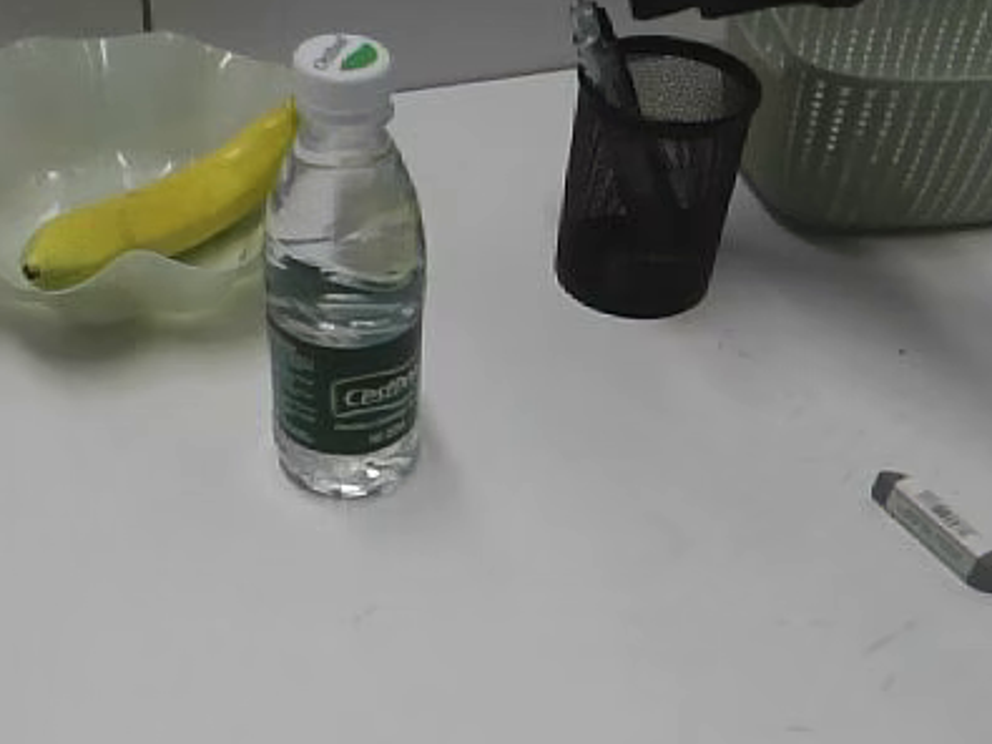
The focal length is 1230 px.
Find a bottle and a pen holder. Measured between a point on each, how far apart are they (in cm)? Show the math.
Bottle: pixel (342, 207), depth ≈ 40.9 cm
Pen holder: pixel (649, 182), depth ≈ 53.9 cm
Gap across the image ≈ 13.0 cm
Depth gap = 53.9 - 40.9 = 13.0 cm
Distance = sqrt(gap across the image^2 + depth gap^2) = sqrt(13.0^2 + 13.0^2) = 18.4 cm
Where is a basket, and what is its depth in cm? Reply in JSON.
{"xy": [922, 106], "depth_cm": 58.3}
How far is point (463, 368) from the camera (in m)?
0.560
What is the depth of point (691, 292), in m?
0.592
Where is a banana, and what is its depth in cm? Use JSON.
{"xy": [169, 214], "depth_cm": 56.5}
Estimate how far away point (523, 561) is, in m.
0.481
